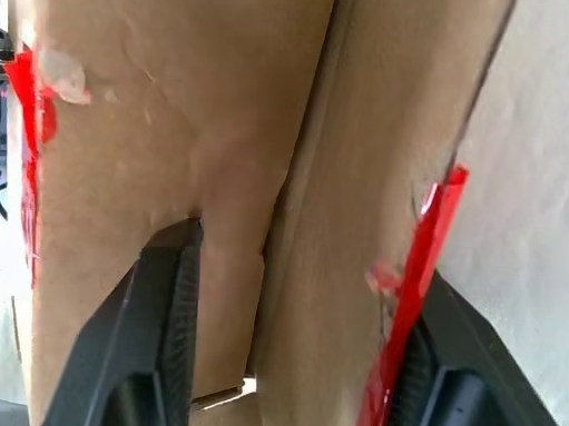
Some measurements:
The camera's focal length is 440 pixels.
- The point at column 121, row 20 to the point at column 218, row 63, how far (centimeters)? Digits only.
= 1.9
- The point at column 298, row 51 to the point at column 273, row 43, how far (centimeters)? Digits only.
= 0.6
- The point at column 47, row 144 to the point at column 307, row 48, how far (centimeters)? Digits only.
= 5.1
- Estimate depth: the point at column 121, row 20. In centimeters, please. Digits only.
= 6.4
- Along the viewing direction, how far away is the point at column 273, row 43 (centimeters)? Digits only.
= 8.2
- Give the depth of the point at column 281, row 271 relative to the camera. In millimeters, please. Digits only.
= 112
